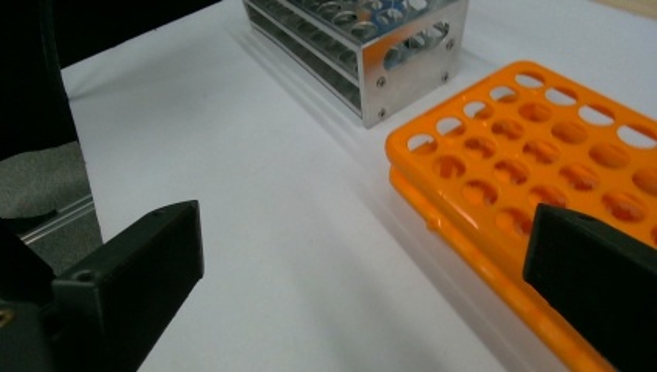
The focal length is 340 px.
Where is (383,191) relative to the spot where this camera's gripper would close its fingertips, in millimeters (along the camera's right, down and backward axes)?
(32, -5, -132)

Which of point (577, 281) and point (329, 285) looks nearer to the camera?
point (577, 281)

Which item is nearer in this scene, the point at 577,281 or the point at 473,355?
the point at 577,281

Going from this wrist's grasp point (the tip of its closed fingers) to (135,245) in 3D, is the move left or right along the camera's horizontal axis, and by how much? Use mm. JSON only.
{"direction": "left", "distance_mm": 48}

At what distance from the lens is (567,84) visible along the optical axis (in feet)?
0.686

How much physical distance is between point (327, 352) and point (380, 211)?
9.7 cm

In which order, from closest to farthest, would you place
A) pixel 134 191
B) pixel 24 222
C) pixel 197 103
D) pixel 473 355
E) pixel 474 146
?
pixel 473 355 < pixel 474 146 < pixel 134 191 < pixel 197 103 < pixel 24 222

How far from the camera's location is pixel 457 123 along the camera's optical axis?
0.229m

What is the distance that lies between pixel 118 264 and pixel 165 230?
0.015 metres

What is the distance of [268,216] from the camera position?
24.8 cm

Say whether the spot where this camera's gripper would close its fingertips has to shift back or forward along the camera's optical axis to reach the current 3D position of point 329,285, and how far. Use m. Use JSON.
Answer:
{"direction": "forward", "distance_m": 0.097}

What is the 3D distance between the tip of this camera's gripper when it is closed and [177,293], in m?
0.058

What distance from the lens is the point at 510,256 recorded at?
0.153 m

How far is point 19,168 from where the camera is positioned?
1.442 m

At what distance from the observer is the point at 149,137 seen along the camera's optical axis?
32.6cm

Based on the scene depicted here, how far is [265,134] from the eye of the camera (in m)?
0.301

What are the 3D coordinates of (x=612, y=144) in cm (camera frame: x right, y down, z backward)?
(15.3, -2.3, -17.9)

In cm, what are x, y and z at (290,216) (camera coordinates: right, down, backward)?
(-2.7, 2.1, -24.5)

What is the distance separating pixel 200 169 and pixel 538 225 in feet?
0.855

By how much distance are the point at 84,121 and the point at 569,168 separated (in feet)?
1.423

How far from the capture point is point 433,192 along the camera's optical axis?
0.183 meters

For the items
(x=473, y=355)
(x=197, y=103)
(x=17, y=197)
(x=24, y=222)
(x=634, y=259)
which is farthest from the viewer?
(x=17, y=197)

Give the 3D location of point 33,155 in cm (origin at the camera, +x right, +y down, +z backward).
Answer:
(-129.9, -13.9, -147.3)

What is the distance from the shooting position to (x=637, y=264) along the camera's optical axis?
62 mm

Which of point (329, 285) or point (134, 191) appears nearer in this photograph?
point (329, 285)

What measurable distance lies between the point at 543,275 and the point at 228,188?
9.06 inches

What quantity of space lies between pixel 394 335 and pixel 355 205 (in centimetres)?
9.0
